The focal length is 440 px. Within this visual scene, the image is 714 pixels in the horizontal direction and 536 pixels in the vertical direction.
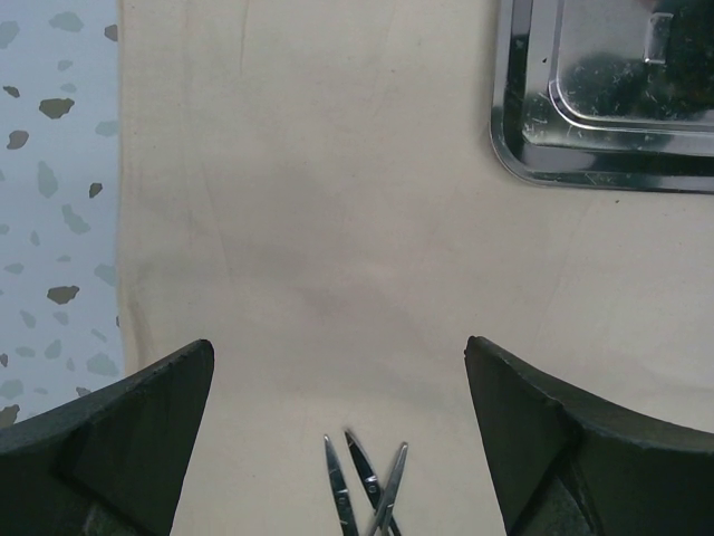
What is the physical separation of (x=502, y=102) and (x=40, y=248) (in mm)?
280

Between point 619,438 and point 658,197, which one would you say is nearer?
point 619,438

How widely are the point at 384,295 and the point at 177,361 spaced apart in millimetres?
155

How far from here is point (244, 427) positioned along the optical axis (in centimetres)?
27.7

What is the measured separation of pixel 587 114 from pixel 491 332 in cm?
13.6

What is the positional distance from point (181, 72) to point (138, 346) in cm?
15.8

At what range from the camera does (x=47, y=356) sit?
0.268 meters

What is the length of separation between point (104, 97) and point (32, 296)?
0.416 feet

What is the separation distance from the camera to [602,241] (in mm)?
257

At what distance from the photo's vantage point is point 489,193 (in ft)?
0.821

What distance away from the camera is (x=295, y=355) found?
0.267m

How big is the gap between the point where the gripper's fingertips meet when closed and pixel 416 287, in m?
0.120

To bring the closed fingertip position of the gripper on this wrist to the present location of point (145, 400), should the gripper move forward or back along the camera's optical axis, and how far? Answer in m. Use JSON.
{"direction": "back", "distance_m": 0.049}

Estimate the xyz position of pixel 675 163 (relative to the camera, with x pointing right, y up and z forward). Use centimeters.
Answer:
(17.9, 6.2, 24.8)

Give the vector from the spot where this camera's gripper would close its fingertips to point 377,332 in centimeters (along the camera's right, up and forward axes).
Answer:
(1.6, -1.2, 11.7)

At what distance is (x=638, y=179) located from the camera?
0.816 ft

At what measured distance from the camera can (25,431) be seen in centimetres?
7.6

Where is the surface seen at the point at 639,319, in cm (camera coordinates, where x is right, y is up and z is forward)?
(17.1, -3.0, 26.8)

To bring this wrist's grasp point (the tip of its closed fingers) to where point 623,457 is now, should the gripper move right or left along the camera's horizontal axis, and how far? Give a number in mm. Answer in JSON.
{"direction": "right", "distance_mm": 46}

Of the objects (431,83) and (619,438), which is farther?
(431,83)

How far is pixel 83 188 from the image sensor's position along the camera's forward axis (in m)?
0.248

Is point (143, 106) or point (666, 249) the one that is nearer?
point (143, 106)

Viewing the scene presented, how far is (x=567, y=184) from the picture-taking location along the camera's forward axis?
248mm

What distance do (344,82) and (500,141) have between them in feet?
0.303

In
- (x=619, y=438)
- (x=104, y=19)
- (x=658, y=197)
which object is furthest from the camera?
(x=658, y=197)

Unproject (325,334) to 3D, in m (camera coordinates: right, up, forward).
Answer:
(-0.024, -0.038, 0.265)

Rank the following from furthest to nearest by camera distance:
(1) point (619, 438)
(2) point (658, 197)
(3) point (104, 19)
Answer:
(2) point (658, 197)
(3) point (104, 19)
(1) point (619, 438)
